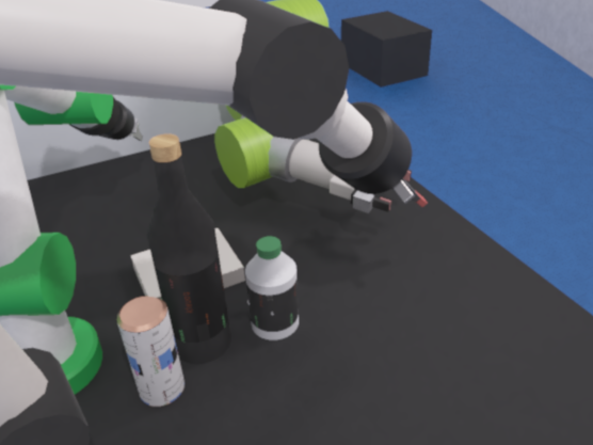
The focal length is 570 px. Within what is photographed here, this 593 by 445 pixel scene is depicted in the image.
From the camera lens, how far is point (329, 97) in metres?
0.385

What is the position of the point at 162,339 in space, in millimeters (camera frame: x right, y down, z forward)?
(-146, 127, 629)

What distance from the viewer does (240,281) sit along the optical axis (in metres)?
0.852

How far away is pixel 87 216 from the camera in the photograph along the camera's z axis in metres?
1.008

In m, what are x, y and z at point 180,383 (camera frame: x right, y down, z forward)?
(-0.137, 0.191, 0.689)

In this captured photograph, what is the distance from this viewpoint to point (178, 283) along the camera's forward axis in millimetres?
652

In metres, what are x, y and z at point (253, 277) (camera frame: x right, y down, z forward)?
(-0.054, 0.068, 0.711)

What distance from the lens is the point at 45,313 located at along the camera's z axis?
62.4 centimetres

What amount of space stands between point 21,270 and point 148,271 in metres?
0.249

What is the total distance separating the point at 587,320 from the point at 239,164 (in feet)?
1.821

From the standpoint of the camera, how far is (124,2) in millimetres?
328

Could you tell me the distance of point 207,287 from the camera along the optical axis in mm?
669

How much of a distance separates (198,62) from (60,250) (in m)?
0.388

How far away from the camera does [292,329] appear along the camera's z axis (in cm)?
76.5

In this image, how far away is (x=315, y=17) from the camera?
36.43 inches
